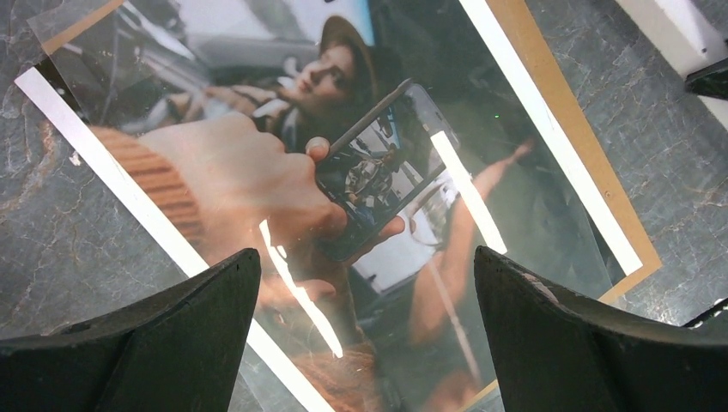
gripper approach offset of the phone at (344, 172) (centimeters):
11.6
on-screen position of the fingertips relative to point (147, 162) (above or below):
below
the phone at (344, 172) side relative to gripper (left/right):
left
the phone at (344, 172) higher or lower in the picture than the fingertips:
higher
